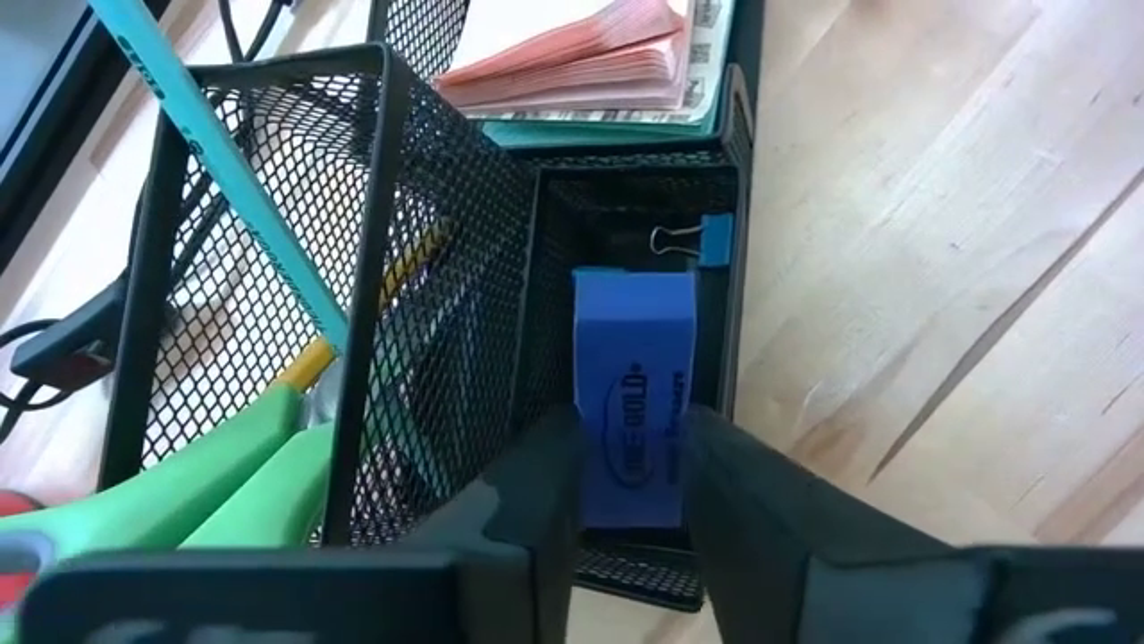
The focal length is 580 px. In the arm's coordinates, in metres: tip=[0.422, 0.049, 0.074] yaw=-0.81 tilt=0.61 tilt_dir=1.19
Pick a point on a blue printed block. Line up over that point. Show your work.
Blue printed block: pixel (635, 360)
Going straight down, the gripper lands at: (630, 428)
Gap right in the picture ≈ 0.005 m
Gap up in the picture ≈ 0.011 m
Picture right, in the arm's axes = (cos(yaw), sin(yaw)) = (cos(-0.81), sin(-0.81)) = (0.689, -0.724)
Picture up, in the arm's axes = (-sin(yaw), cos(yaw)) = (0.724, 0.689)
Move = gap right × picture right + gap up × picture up = 0.005 × (0.689, -0.724) + 0.011 × (0.724, 0.689) = (0.011, 0.004) m
New position = tip + move = (0.422, 0.049) + (0.011, 0.004) = (0.433, 0.053) m
Distance to move = √(0.011² + 0.004²) = 0.012 m
Lined up to begin with (within 0.02 m)? 0.012 < 0.02, so yes
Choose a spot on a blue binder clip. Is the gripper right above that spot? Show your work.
Blue binder clip: pixel (714, 237)
Going straight down, the gripper lands at: (630, 428)
Gap right in the picture ≈ 0.015 m
Gap up in the picture ≈ 0.055 m
Picture right, in the arm's axes = (cos(yaw), sin(yaw)) = (cos(-0.81), sin(-0.81)) = (0.689, -0.724)
Picture up, in the arm's axes = (-sin(yaw), cos(yaw)) = (0.724, 0.689)
Move = gap right × picture right + gap up × picture up = 0.015 × (0.689, -0.724) + 0.055 × (0.724, 0.689) = (0.050, 0.027) m
New position = tip + move = (0.422, 0.049) + (0.050, 0.027) = (0.472, 0.076) m
Distance to move = √(0.050² + 0.027²) = 0.057 m
Lined up (within 0.02 m)? 0.057 ≥ 0.02, so no
